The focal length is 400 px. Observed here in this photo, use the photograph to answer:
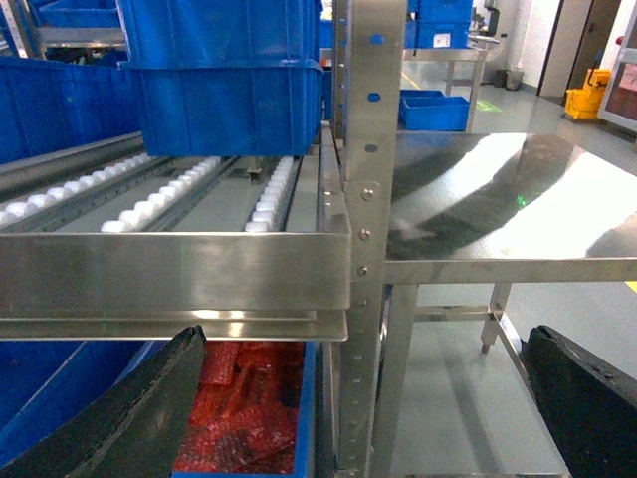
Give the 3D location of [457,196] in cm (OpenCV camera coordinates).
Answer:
(23.1, -9.0, 69.8)

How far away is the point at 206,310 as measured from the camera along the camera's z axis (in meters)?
0.322

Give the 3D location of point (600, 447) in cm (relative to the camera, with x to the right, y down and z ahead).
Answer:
(5.2, 3.8, 7.6)

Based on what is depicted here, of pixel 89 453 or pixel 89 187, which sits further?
pixel 89 187

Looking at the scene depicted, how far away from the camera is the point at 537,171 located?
2.651 feet

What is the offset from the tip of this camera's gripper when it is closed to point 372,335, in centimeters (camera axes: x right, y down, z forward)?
(5.3, 9.1, 42.3)

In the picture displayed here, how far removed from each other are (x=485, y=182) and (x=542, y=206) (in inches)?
4.74

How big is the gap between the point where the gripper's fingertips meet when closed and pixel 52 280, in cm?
30.5

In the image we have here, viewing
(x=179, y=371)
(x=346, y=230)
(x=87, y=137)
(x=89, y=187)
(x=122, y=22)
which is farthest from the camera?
(x=87, y=137)

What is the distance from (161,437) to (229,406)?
72.9 centimetres

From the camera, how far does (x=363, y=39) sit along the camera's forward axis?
13.32 inches

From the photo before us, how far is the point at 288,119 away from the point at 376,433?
58.0 centimetres

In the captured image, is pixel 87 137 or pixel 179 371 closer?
pixel 179 371

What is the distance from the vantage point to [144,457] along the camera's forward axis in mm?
74

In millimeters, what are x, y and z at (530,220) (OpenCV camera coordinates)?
(321, -43, 622)

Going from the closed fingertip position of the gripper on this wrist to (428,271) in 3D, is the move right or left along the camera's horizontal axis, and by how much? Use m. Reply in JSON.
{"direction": "right", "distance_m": 0.125}

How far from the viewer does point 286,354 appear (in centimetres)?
87.7

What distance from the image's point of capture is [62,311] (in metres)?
0.326

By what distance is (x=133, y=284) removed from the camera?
1.024 feet

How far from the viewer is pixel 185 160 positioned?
2.649 feet

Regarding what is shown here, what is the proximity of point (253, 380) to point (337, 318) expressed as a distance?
1.856 ft

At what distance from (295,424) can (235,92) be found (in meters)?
0.596

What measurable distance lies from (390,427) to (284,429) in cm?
18.6

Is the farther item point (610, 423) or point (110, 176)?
point (110, 176)

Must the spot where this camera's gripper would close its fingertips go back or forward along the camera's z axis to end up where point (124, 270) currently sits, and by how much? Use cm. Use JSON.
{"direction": "forward", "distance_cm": 20.6}

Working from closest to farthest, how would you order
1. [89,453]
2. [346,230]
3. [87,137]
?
1. [89,453]
2. [346,230]
3. [87,137]

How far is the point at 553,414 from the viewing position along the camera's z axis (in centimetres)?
9.0
